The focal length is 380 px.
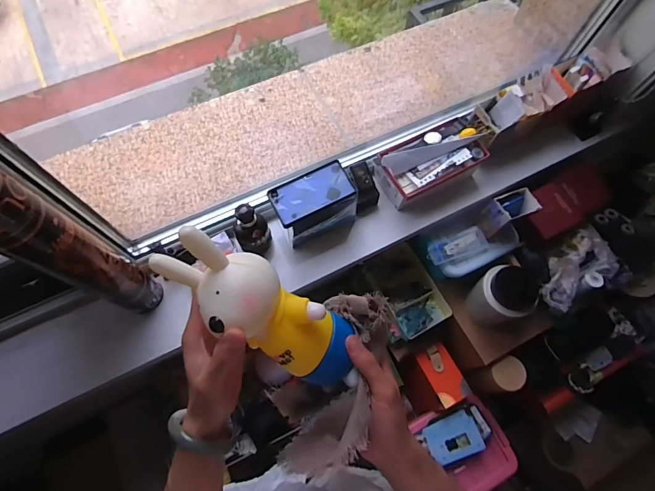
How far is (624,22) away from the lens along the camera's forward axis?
707 mm

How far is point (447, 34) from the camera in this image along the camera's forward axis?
0.925m

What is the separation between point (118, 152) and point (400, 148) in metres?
0.572

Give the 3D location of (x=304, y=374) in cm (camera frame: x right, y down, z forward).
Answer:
(-2.2, 12.1, 35.4)

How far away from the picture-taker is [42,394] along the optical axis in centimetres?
62.1

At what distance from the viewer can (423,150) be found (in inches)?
27.52

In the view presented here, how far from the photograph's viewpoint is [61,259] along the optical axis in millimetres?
421

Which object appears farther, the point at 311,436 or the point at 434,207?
the point at 434,207

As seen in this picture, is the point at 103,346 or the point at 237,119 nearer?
the point at 103,346

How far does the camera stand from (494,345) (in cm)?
81.4

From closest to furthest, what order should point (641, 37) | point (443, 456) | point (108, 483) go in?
point (641, 37) < point (443, 456) < point (108, 483)

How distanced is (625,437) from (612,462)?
0.068 meters

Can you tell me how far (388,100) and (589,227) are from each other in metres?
0.521

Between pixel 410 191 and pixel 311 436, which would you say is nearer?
pixel 311 436

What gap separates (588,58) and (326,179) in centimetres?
57.4

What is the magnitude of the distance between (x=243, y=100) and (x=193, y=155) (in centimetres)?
17.6

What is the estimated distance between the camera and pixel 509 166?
79.2 cm

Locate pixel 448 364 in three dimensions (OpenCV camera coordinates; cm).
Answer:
(28.4, 28.0, 88.6)

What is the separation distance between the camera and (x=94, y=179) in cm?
75.4

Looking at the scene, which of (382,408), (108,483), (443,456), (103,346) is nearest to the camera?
(382,408)

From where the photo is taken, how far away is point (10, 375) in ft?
2.051

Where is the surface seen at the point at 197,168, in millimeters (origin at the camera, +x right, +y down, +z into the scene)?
(-262, -156, 760)

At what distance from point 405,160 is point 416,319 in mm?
372
